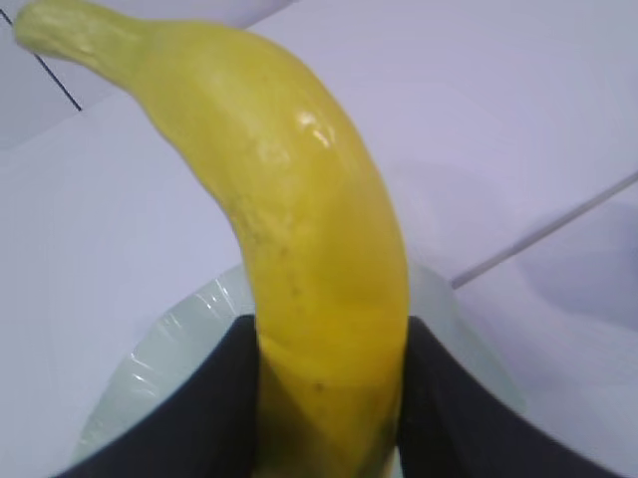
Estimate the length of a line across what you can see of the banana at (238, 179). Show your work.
Real size ~ 10.5 cm
Edge pixels: (152, 21), (390, 458)
Size in pixels = sqrt((390 - 152)**2 + (458 - 21)**2) = 498 px
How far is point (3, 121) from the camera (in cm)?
71.3
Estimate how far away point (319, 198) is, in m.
0.092
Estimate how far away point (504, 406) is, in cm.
8.0
